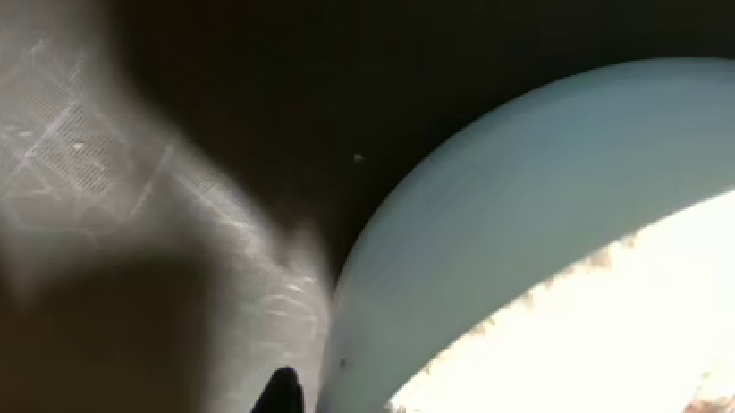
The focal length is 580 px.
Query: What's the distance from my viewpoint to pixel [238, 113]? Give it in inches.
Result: 3.5 in
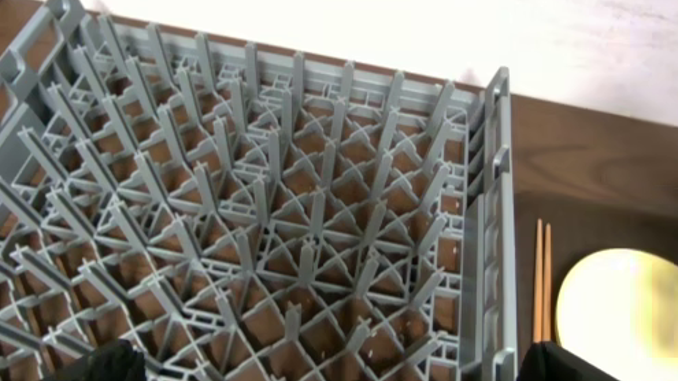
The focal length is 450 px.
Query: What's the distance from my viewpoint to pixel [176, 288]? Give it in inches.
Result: 15.9 in
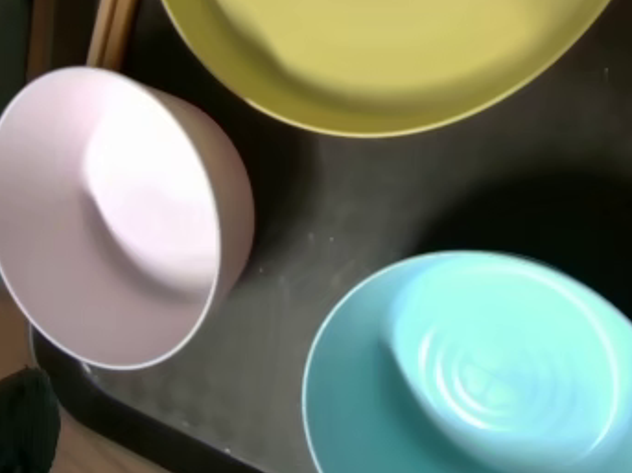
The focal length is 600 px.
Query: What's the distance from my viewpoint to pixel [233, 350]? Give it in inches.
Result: 11.0 in
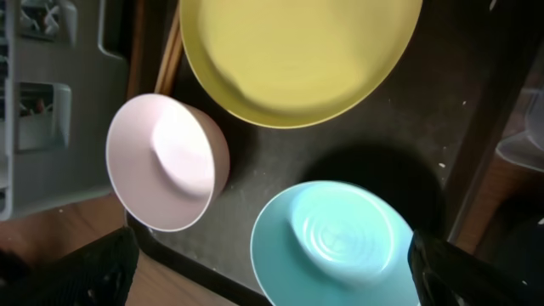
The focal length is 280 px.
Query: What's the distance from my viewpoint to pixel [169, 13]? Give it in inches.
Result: 10.3 in
